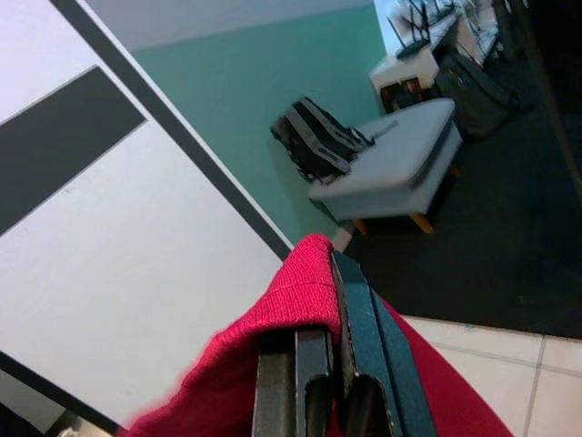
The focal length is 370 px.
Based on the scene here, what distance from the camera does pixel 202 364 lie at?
7.4 cm

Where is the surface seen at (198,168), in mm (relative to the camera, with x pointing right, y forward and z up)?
(-332, 1314, 160)

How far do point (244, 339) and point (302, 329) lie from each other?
11mm

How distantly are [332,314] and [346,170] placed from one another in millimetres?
1386

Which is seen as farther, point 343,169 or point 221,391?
point 343,169

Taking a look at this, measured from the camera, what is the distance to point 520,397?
87.8 centimetres

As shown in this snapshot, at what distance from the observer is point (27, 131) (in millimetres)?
1023

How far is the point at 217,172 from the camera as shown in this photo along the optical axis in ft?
4.454

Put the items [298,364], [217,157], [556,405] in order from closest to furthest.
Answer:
[298,364]
[556,405]
[217,157]

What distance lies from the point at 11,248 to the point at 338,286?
117.5cm

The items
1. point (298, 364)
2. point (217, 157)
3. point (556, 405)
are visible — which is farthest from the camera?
point (217, 157)

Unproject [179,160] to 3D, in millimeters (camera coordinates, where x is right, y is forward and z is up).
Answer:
(-389, 1276, 183)

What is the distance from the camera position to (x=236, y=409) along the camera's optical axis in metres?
0.082

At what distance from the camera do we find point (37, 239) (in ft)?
3.317

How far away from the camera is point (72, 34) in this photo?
3.638 ft

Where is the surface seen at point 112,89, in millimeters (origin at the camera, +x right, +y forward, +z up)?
(-569, 1162, 393)

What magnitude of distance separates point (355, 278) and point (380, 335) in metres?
0.016

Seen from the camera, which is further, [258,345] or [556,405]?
[556,405]

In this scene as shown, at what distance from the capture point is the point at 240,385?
0.255 ft

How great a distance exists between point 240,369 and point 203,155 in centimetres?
131.3

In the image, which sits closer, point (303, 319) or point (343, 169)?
point (303, 319)

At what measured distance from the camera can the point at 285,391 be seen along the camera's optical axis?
0.063m

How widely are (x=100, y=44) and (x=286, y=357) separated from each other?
1.359 meters
